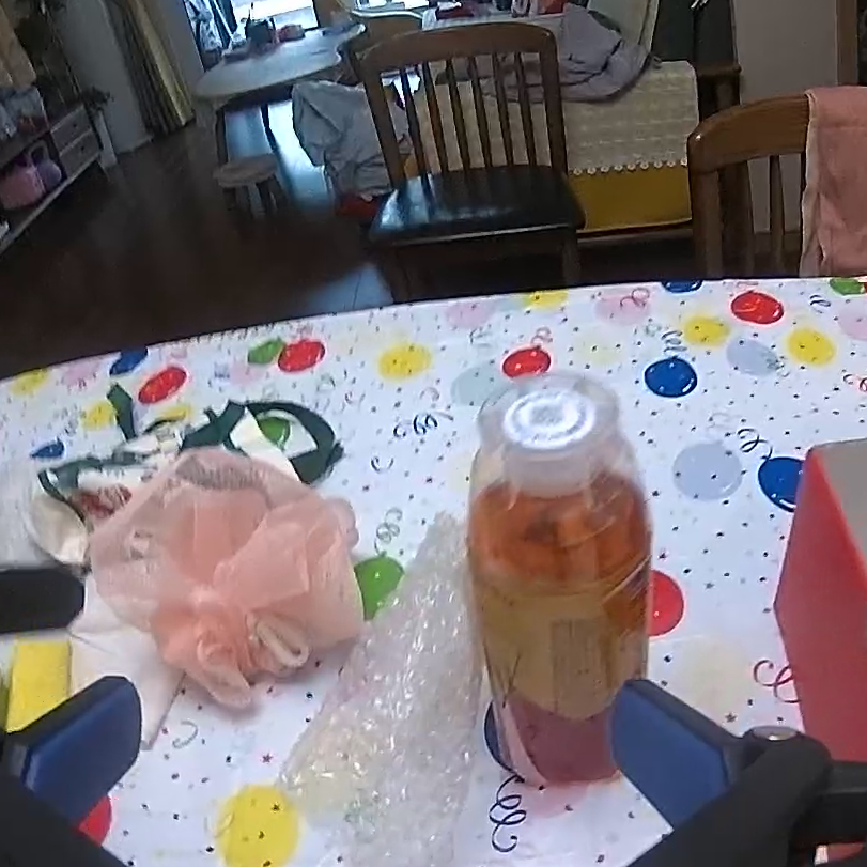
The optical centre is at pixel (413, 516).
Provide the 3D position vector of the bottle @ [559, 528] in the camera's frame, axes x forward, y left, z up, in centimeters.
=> (24.9, -5.6, -0.8)
